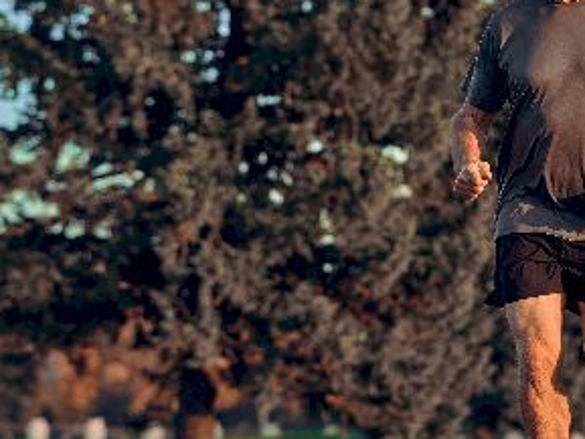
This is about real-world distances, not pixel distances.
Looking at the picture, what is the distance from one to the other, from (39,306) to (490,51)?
1672 centimetres

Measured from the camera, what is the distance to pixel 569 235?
821 cm

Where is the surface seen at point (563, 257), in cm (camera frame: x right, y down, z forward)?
(115, 16, 834)

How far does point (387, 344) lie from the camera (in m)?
24.5

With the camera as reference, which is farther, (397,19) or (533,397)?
(397,19)

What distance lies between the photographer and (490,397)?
35225 millimetres

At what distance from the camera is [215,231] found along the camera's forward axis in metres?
23.8

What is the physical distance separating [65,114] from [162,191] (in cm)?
179

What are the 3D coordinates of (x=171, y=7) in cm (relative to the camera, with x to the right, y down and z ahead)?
(-145, -254, 2361)

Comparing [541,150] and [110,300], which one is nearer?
[541,150]

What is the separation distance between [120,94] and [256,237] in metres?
2.40

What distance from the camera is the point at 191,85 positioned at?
78.7 feet

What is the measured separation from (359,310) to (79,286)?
3481 mm

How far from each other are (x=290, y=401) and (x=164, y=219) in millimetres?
3303

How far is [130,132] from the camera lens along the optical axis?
24.5 m

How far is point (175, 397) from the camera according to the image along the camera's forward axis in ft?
85.0

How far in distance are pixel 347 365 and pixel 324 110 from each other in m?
3.19

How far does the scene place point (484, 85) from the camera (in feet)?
28.4

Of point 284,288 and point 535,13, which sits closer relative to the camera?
point 535,13

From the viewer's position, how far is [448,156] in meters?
24.2

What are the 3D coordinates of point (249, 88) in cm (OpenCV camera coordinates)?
(-52, -160, 2400)
